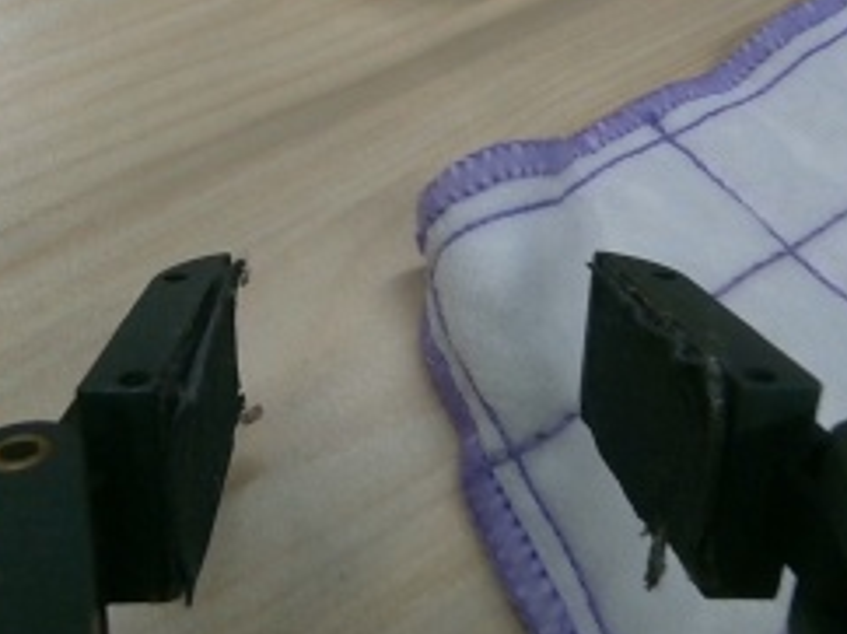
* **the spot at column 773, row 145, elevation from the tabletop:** 0.0 cm
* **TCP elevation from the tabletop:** 2.0 cm
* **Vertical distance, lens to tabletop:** 12.0 cm
